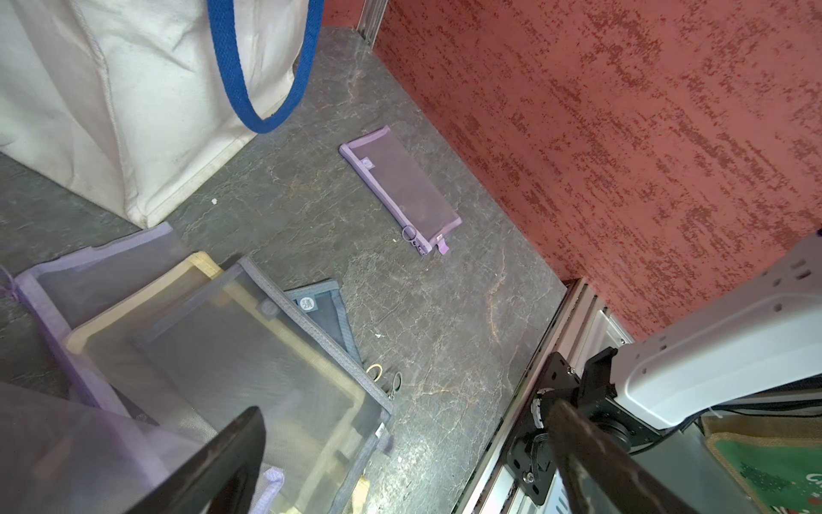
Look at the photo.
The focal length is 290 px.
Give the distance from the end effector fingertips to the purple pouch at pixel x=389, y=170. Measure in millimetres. 437 mm
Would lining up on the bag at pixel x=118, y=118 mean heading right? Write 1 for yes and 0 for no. 0
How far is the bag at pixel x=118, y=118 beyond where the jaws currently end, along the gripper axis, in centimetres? 16.6 cm
